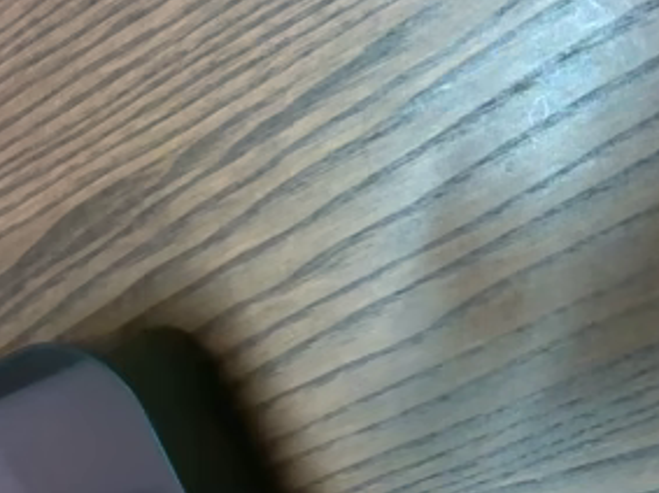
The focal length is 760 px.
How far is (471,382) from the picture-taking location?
19.6 centimetres

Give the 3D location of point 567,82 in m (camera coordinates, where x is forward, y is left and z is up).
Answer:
(0.175, -0.056, 0.039)

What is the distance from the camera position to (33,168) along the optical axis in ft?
0.77

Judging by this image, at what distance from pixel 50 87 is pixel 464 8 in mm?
120

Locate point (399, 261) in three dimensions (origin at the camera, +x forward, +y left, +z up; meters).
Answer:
(0.198, -0.019, -0.004)

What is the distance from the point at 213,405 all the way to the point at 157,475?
36 millimetres

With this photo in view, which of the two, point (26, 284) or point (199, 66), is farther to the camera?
point (26, 284)

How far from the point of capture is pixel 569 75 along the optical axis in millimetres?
175

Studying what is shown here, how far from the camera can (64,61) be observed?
0.738ft

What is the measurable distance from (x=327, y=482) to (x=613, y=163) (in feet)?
0.39

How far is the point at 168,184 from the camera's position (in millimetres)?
219

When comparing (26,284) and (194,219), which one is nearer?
(194,219)

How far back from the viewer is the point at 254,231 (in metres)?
0.21

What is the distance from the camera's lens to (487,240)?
0.617 ft

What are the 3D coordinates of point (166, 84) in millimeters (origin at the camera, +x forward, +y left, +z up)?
(214, 43, 43)

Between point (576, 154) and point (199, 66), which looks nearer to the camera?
point (576, 154)

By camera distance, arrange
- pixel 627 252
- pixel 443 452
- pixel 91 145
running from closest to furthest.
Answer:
1. pixel 627 252
2. pixel 443 452
3. pixel 91 145

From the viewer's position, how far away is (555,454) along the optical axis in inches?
7.49

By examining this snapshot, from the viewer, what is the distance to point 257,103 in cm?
20.5

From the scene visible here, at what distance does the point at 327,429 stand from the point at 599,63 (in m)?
0.12

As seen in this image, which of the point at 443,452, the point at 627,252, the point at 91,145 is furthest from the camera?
the point at 91,145

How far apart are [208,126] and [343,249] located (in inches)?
1.94

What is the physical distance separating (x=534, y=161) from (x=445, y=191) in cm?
2.3
